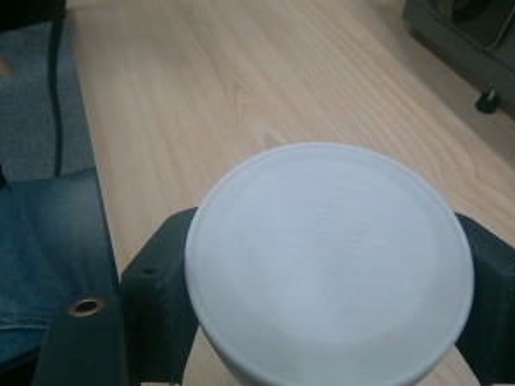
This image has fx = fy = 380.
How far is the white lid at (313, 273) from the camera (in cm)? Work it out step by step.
Physical size ≈ 6.2 cm
Endpoints: (186, 273), (471, 273)
Apparent size = 471 - 186 = 285 px
Depth = focal length * physical size / apparent size = 380 * 6.2 / 285 = 8.3 cm
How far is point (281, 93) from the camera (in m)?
0.38
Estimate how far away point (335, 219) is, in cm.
9.0
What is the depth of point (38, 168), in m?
1.18
